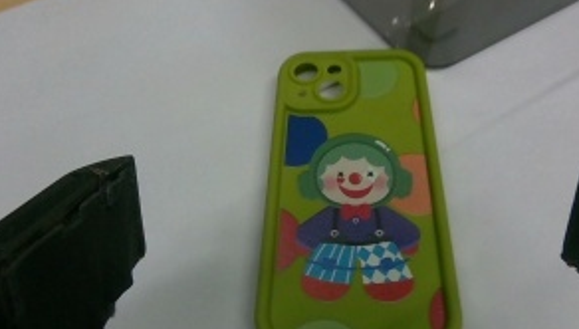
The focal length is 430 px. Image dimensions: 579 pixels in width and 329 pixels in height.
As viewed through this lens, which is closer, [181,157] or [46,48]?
[181,157]

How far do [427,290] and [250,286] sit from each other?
0.070 meters

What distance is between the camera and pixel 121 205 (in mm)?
81

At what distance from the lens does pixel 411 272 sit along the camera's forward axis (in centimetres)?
16.2

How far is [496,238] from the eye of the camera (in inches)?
6.94

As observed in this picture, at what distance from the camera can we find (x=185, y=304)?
179mm

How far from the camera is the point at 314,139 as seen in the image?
0.657 feet

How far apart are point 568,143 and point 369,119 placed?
0.094 metres

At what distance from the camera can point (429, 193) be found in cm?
17.9

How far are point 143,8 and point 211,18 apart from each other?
49 millimetres

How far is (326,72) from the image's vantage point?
0.724ft

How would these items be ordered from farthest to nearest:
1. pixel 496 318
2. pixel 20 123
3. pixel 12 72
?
1. pixel 12 72
2. pixel 20 123
3. pixel 496 318

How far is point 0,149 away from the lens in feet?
0.770

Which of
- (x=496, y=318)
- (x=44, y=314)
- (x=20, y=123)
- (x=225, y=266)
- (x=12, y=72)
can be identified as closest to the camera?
(x=44, y=314)

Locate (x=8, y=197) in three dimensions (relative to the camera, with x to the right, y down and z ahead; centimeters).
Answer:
(-13.7, 1.6, 21.7)

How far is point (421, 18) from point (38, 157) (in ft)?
0.677

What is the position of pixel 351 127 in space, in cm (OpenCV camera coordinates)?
(3.0, -1.7, 20.2)

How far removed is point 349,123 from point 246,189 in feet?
0.189

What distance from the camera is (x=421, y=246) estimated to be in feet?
0.548

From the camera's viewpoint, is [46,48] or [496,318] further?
[46,48]

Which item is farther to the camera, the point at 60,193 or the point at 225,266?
the point at 225,266

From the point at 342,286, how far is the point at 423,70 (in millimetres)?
117

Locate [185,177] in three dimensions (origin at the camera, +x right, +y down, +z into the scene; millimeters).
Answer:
(-50, 6, 211)
